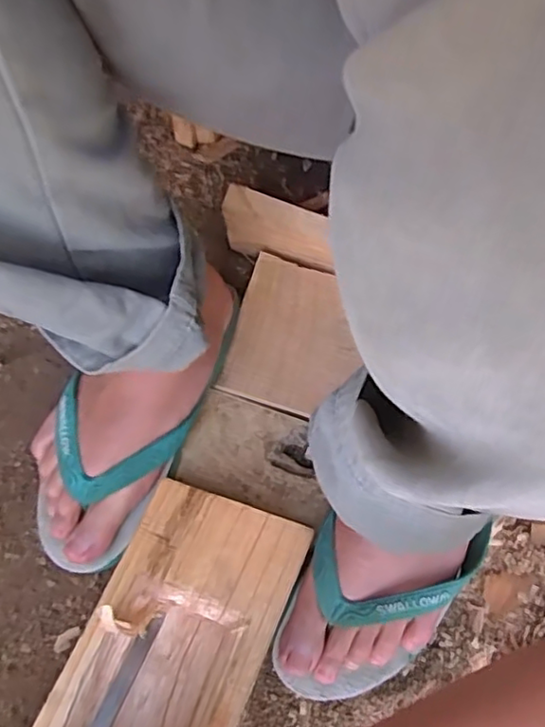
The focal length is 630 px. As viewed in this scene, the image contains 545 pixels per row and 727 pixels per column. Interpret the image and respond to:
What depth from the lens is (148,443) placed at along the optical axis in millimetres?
457

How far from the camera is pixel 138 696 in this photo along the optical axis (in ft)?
1.356

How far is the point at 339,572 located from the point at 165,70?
304 millimetres

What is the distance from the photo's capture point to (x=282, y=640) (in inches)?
16.03

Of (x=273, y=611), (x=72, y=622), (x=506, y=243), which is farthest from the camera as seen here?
(x=72, y=622)

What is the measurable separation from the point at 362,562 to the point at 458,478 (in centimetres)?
28.0

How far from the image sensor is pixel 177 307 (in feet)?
1.221

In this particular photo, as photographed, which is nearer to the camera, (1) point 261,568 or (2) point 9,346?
(1) point 261,568

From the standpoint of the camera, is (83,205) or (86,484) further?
(86,484)

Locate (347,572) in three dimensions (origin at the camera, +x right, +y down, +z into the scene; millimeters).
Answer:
(51, 142, 407)

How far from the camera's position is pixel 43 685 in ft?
1.425

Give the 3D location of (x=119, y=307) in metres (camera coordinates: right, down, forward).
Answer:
(-0.080, -0.027, 0.347)

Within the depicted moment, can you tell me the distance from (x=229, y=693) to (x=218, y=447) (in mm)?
189

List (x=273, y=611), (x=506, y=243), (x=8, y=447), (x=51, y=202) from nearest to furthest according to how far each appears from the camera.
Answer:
(x=506, y=243) → (x=51, y=202) → (x=273, y=611) → (x=8, y=447)

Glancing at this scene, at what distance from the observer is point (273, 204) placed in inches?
20.77

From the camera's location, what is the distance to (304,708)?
1.401 ft

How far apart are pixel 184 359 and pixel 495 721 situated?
10.32 inches

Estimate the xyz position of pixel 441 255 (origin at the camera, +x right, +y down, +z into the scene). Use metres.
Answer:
(0.024, -0.015, 0.089)

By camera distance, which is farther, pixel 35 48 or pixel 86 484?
pixel 86 484

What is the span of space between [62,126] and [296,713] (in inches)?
15.46

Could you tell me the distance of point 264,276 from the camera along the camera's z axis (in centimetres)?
55.2

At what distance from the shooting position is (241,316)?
0.537 m

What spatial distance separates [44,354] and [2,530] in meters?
0.153
